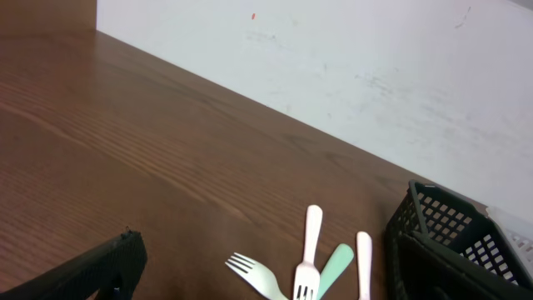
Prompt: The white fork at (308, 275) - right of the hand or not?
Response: yes

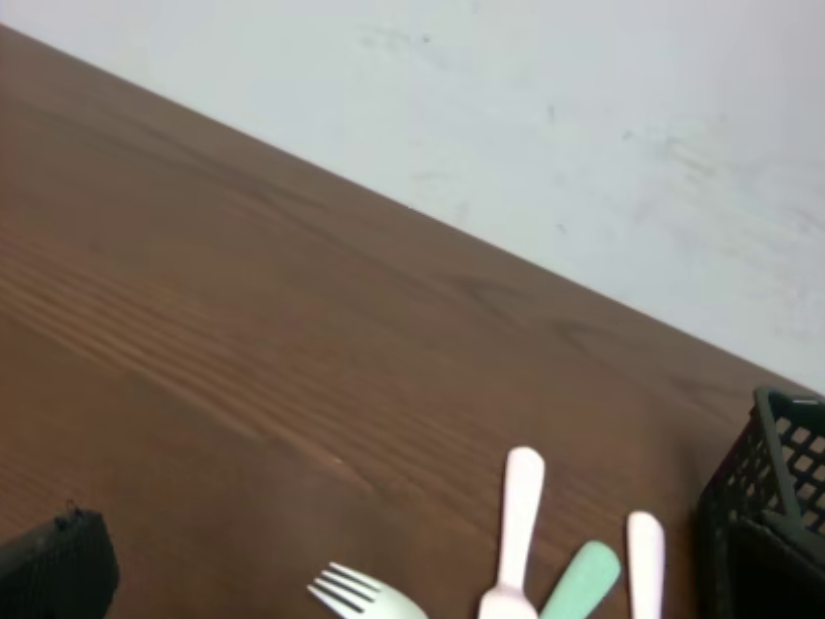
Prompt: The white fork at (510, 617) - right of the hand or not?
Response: yes

